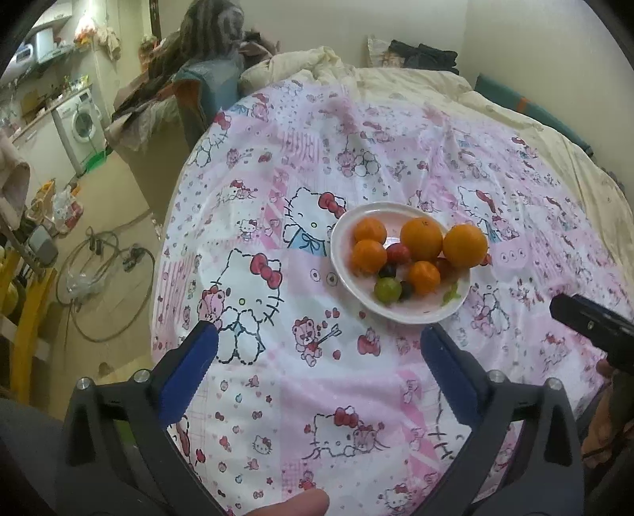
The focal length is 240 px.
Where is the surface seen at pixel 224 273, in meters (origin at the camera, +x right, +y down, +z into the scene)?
(-0.109, 0.022, 0.269)

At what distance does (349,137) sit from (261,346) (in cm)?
43.7

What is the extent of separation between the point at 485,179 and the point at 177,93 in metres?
0.661

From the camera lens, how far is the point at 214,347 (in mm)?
100

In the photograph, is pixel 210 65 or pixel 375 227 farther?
pixel 210 65

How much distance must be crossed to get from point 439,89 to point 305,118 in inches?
38.19

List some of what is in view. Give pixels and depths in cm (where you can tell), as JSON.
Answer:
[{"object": "green fruit", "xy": [387, 289], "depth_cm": 26.8}, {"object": "cream duvet", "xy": [396, 79], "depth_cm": 97.4}, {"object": "red fruit", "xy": [398, 253], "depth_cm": 29.5}, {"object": "pink cartoon-cat bedsheet", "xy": [300, 377], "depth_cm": 21.1}, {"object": "washing machine", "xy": [79, 122]}]

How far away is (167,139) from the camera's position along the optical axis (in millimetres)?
564

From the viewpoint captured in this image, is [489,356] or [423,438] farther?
[489,356]

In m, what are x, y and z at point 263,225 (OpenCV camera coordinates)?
(-0.073, -0.039, 0.316)

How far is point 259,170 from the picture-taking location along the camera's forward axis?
0.393 m

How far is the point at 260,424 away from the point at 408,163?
497 millimetres

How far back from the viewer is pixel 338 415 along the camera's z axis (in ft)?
0.626

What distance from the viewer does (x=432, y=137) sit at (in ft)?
1.637

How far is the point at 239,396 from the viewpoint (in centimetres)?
18.7

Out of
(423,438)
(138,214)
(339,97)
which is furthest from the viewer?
(138,214)

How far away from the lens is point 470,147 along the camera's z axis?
1.709ft

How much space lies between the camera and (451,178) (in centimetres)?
43.8
